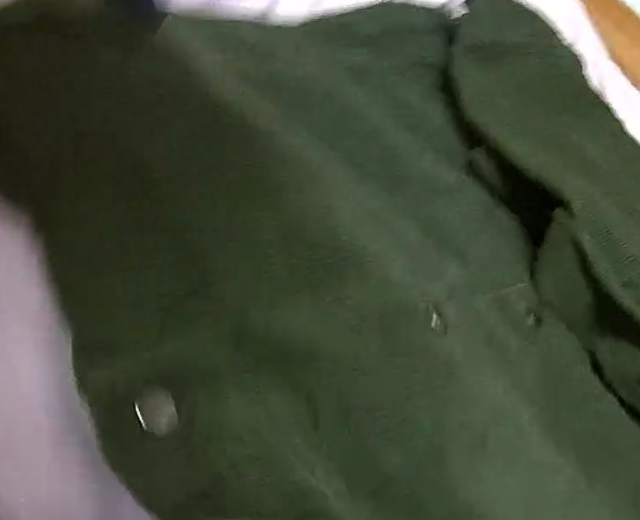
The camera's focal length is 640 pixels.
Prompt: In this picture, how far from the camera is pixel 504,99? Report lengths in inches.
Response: Roughly 20.0 inches.

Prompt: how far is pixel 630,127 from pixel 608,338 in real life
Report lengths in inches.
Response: 13.5 inches

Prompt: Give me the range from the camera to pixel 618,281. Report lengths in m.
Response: 0.374 meters, roughly.

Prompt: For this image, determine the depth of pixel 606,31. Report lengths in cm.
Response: Depth: 68.6 centimeters.

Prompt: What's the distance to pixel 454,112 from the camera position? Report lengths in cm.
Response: About 47.9 centimeters from the camera.

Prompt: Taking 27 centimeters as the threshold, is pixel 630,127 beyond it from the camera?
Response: yes

